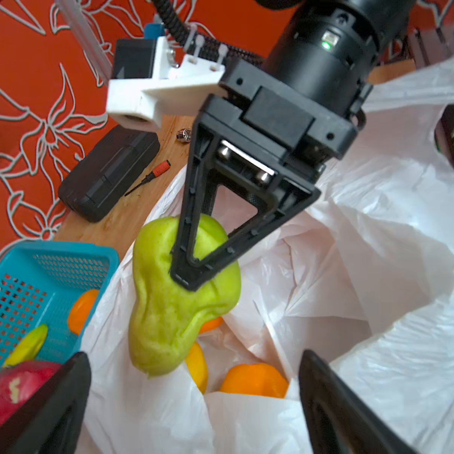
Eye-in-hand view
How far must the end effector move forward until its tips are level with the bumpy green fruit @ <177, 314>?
About 0.04m.
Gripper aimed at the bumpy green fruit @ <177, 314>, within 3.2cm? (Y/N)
Y.
